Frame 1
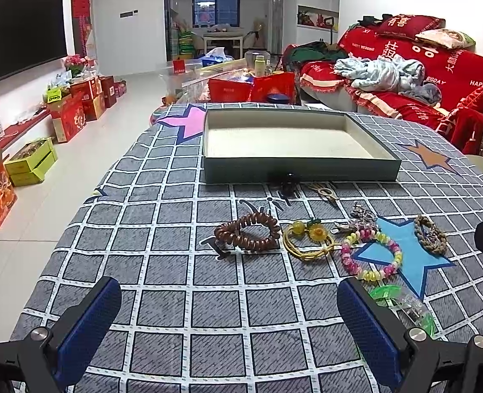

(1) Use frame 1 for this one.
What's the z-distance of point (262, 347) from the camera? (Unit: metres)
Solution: About 0.161 m
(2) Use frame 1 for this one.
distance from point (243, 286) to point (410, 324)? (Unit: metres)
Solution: About 0.152 m
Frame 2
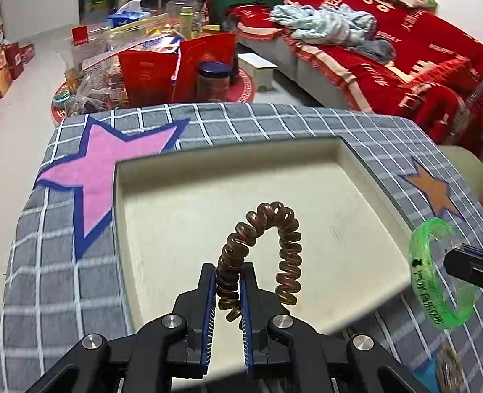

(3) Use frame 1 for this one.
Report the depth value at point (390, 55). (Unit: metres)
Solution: About 1.850 m
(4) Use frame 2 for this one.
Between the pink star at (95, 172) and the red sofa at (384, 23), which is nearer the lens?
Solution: The pink star
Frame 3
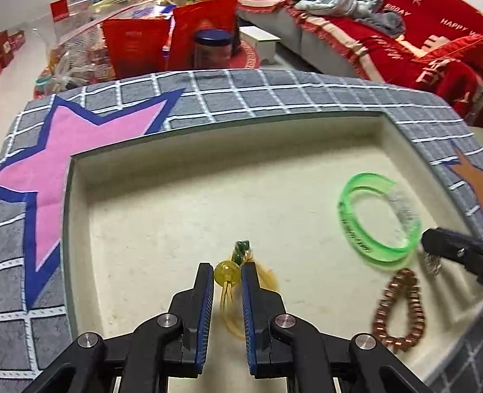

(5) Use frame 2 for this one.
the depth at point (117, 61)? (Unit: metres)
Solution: About 0.606 m
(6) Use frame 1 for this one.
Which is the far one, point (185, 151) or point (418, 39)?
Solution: Point (418, 39)
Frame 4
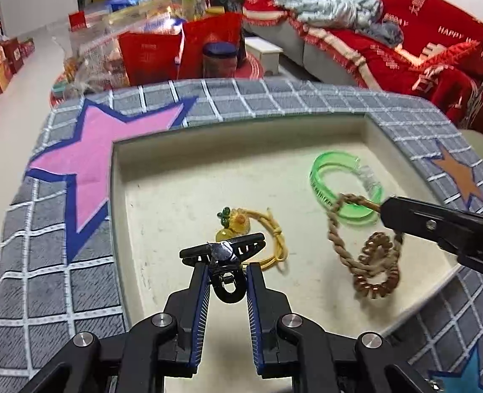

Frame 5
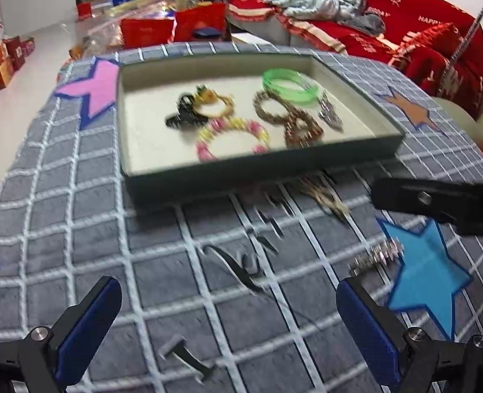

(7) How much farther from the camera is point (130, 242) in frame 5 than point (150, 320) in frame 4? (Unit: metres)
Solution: 0.088 m
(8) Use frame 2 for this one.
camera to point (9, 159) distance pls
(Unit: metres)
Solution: About 0.972 m
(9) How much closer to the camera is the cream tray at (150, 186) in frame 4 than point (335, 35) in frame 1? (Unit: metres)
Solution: 3.004 m
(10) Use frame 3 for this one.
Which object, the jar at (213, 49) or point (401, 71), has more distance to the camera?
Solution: Point (401, 71)
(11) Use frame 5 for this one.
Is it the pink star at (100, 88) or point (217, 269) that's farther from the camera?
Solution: The pink star at (100, 88)
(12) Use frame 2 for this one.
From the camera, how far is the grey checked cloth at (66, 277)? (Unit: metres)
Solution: About 0.185 m
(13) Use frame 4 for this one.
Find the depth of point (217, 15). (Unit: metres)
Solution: About 0.585 m
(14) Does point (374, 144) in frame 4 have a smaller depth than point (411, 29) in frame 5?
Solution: Yes
